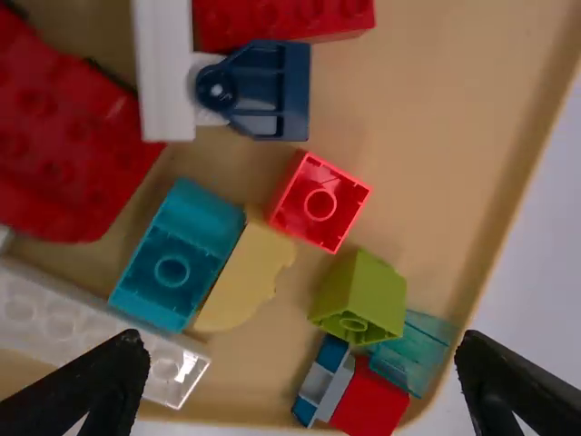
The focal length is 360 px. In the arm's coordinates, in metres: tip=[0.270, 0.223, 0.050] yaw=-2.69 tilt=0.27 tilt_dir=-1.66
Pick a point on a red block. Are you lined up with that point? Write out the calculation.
Red block: pixel (320, 203)
Going straight down, the gripper lands at: (281, 276)
Offset right in the image ≈ 0.018 m
Offset up in the image ≈ 0.029 m
Image right, in the arm's axes = (cos(yaw), sin(yaw)) = (cos(-2.69), sin(-2.69)) = (-0.900, -0.436)
Image up, in the arm's axes = (-sin(yaw), cos(yaw)) = (0.436, -0.900)
Move = offset right × image right + offset up × image up = 0.018 × (-0.900, -0.436) + 0.029 × (0.436, -0.900) = (-0.004, -0.034) m
New position = tip + move = (0.270, 0.223) + (-0.004, -0.034) = (0.266, 0.189) m
Distance to move = √((-0.004)² + (-0.034)²) = 0.034 m
Lined up (within 0.02 m)? 0.034 ≥ 0.02, so no
